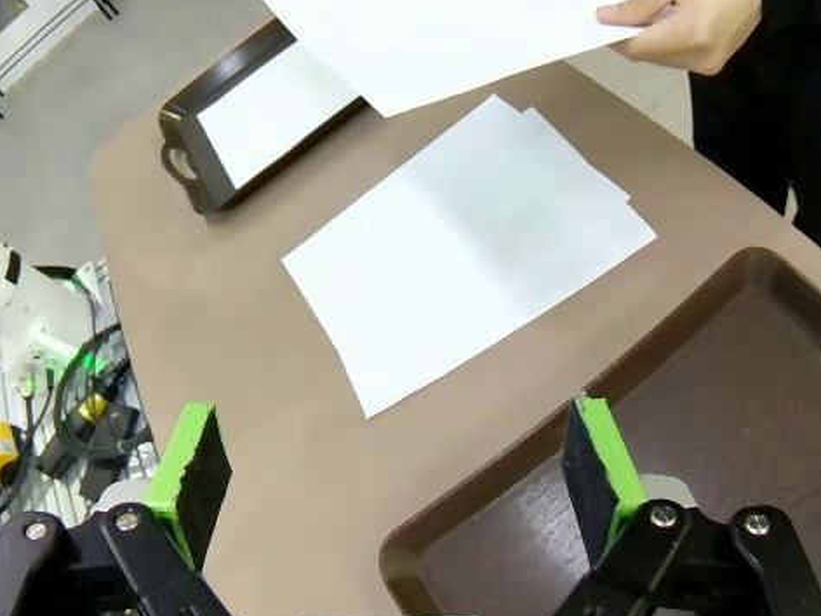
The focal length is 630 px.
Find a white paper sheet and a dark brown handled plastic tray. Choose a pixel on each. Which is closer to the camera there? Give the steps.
White paper sheet: at (489, 227), depth ~ 58.7 cm
Dark brown handled plastic tray: at (738, 401), depth ~ 40.4 cm
Compare the depths: 40.4 < 58.7
Closer: dark brown handled plastic tray
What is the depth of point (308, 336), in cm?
60.2
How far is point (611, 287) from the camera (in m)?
0.504
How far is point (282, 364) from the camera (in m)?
0.597
